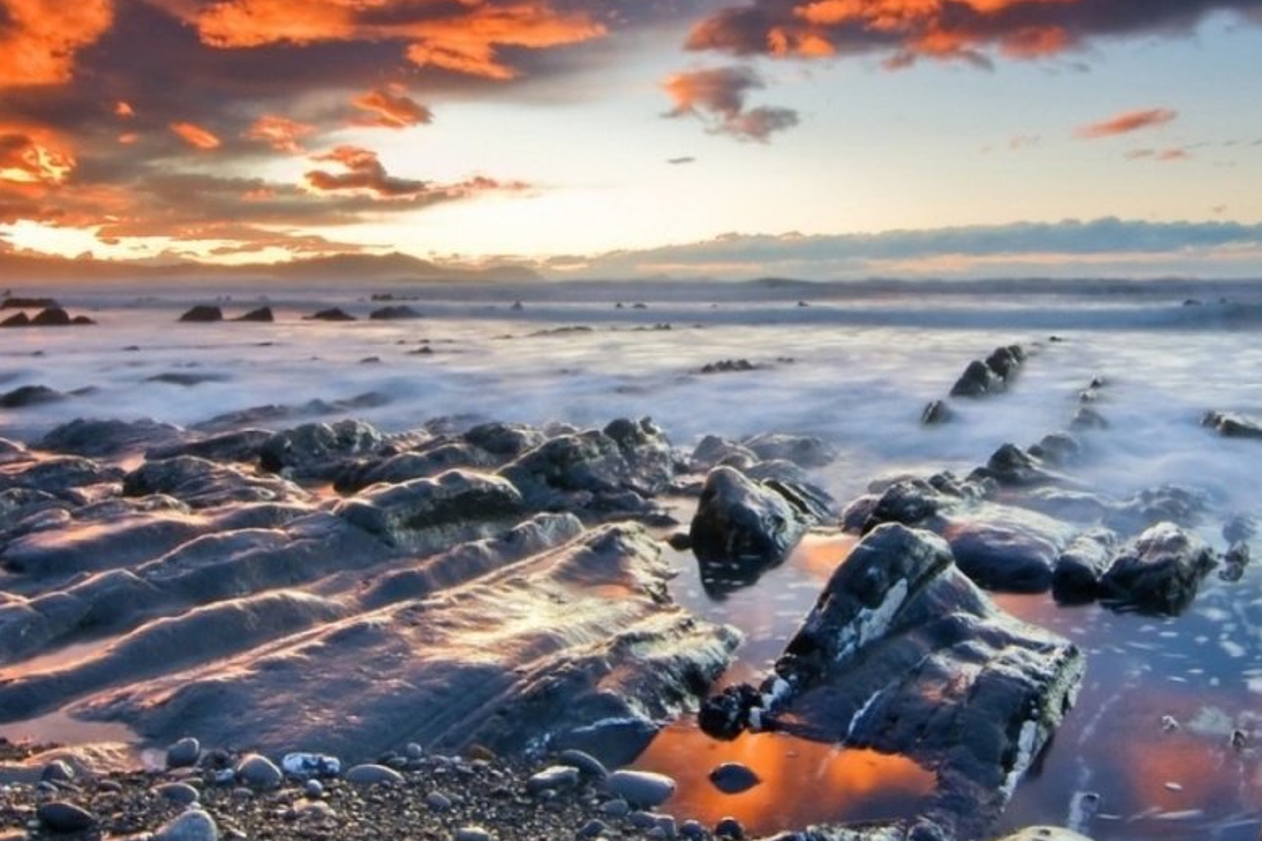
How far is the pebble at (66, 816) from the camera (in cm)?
326.0
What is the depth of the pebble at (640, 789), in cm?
389.8
